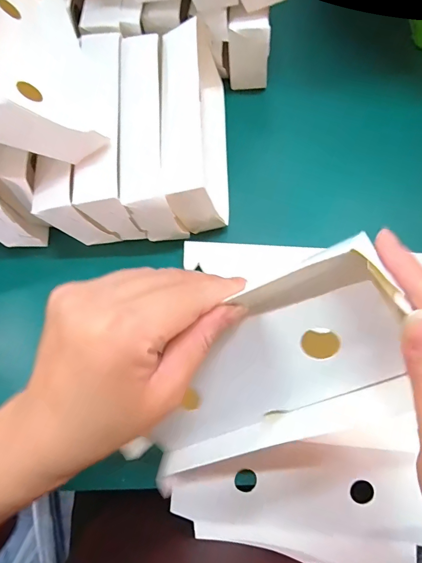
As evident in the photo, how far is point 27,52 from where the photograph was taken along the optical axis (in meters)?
0.308

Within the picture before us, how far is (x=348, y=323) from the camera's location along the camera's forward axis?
0.186m

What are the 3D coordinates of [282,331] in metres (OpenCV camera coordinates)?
(0.038, 0.027, 0.199)

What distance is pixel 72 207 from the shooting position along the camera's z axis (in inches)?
12.37

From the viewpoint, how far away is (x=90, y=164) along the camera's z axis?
317 mm

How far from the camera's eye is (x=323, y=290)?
0.182m

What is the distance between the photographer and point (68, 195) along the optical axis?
0.312 metres

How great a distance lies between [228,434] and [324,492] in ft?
0.406

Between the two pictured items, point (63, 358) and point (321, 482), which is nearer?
point (63, 358)

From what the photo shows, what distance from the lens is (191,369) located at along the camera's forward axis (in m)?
0.183

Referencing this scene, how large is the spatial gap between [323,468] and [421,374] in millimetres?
197

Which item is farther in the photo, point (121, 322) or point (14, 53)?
point (14, 53)

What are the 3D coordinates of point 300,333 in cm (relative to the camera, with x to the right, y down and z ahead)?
(4.7, 2.7, 19.6)

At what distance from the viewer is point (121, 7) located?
36.8cm

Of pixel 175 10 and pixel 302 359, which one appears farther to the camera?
pixel 175 10

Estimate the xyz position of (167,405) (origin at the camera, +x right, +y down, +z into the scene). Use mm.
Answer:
(-20, 59, 176)

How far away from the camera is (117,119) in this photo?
1.076 feet

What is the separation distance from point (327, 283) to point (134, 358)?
9.7 centimetres

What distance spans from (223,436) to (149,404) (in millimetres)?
97

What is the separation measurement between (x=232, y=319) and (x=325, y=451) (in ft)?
0.621

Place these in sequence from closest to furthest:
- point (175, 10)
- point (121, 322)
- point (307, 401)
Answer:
point (121, 322)
point (307, 401)
point (175, 10)

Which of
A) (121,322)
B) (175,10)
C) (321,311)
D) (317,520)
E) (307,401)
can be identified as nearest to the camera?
(121,322)

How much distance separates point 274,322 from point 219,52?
1.110 ft
